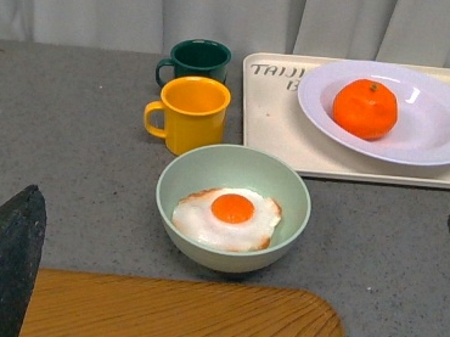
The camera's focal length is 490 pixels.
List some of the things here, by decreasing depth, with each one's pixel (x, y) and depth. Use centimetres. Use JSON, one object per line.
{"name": "dark green mug", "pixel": [209, 59], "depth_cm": 64.4}
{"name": "yellow mug", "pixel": [193, 107], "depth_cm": 56.8}
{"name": "orange persimmon", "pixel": [365, 108], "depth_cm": 56.3}
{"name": "light green bowl", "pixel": [211, 166], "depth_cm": 48.1}
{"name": "fried egg", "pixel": [224, 219], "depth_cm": 44.2}

